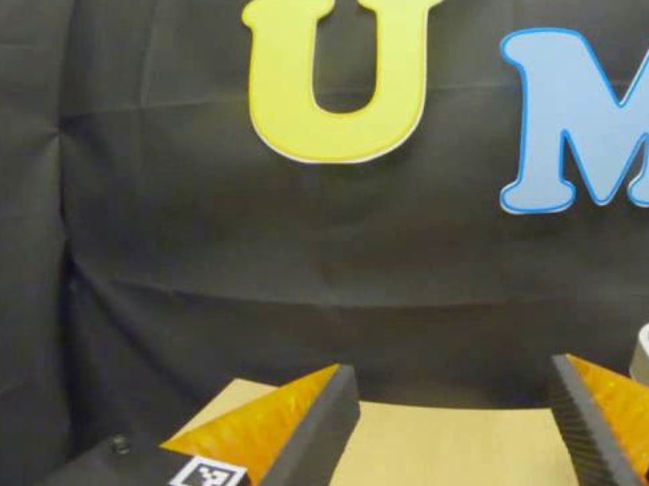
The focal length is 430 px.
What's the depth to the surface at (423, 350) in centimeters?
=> 72.3 centimeters
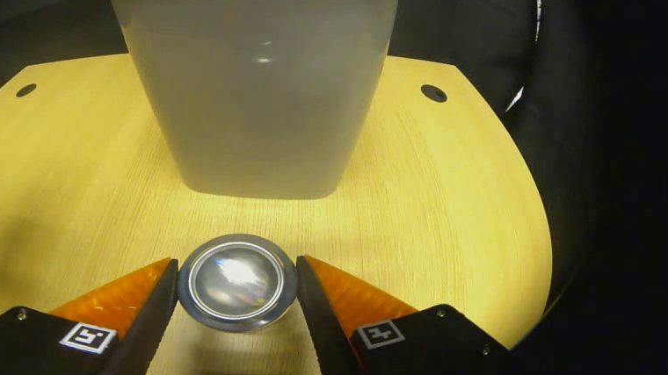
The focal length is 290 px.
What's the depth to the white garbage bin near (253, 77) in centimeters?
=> 15.6 centimeters
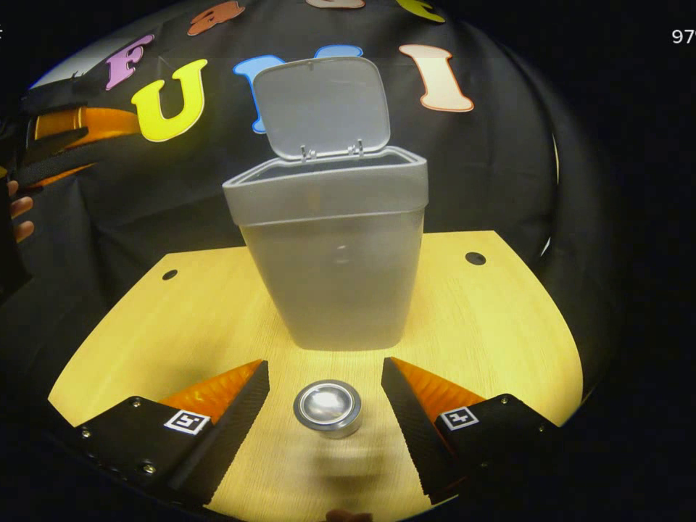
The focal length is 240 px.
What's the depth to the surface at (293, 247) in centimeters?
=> 21.4 centimeters
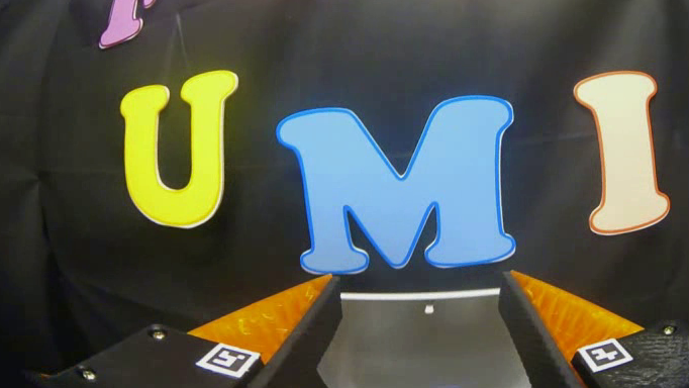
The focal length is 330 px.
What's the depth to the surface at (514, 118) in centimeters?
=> 40.3 centimeters
